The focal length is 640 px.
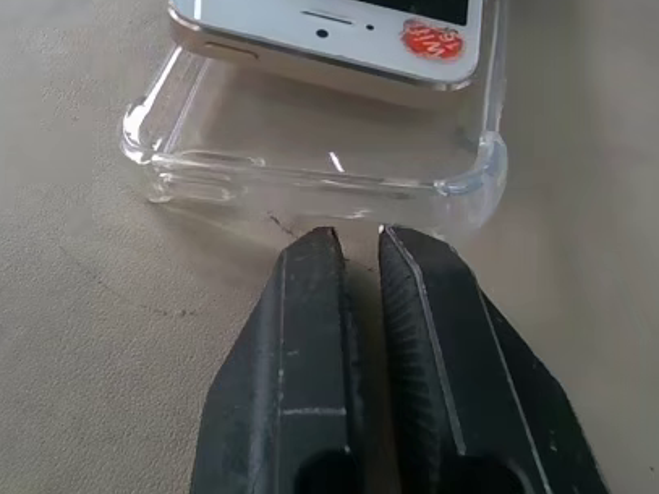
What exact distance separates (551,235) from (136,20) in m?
0.093

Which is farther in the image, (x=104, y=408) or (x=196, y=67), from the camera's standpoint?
(x=196, y=67)

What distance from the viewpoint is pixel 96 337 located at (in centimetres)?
9.4

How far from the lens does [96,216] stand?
0.105 m

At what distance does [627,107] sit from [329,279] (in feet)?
0.261

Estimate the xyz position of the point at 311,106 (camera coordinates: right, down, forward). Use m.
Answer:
(-0.003, -0.027, 0.121)

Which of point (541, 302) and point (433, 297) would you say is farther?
point (541, 302)

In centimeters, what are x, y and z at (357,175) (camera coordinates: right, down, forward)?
(0.5, -1.2, 11.1)

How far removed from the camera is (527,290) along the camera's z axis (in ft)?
0.344

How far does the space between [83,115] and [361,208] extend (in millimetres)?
54

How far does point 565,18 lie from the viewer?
0.141 metres

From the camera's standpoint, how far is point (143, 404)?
0.090m

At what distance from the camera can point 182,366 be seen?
93 mm

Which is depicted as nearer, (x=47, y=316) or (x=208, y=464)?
(x=208, y=464)

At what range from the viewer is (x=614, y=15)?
0.139 metres

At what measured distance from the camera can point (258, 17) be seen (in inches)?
4.16

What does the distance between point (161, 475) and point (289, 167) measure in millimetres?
54

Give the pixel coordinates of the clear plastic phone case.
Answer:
(318, 154)
